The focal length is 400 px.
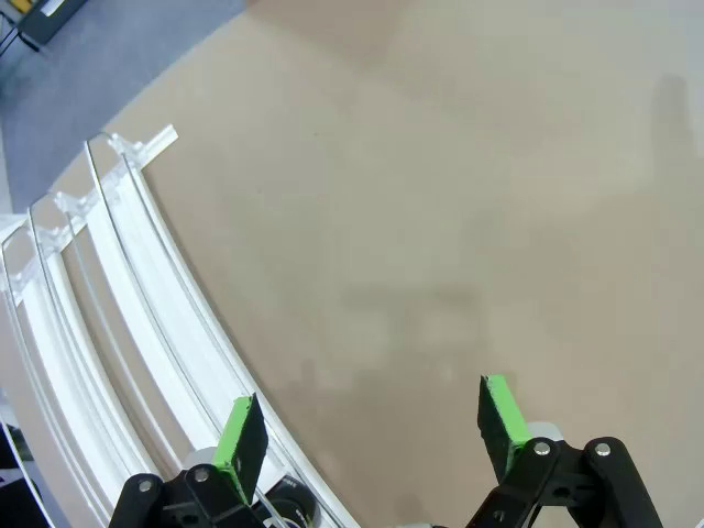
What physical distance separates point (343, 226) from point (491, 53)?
178mm

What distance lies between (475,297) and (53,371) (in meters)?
0.35

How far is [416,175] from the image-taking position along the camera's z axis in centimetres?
25.4

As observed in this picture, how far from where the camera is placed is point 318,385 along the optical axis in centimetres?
24.6

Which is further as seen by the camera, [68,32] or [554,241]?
[68,32]

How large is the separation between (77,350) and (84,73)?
130.9 centimetres

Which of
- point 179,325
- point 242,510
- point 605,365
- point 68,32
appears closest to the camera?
point 242,510

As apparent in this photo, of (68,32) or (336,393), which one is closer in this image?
(336,393)

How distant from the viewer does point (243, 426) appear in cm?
11.5

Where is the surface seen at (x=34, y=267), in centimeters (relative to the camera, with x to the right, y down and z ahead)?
(-30.9, -1.6, 28.8)

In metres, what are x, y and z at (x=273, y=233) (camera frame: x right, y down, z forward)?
(-0.059, -0.034, 0.262)

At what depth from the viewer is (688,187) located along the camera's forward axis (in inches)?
8.87

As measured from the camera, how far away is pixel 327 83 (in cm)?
27.2

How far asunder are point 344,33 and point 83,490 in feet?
1.49

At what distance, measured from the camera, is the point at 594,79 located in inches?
9.64

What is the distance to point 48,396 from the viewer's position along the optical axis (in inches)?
10.87

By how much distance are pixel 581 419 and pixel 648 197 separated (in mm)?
164

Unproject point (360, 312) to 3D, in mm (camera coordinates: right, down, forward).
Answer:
(0, 18, 248)

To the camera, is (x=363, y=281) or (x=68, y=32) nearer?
(x=363, y=281)

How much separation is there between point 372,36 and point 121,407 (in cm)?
35.0

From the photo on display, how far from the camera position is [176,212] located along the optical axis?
27.5 centimetres

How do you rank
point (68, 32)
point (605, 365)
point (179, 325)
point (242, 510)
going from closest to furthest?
point (242, 510), point (605, 365), point (179, 325), point (68, 32)

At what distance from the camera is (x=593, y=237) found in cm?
23.3
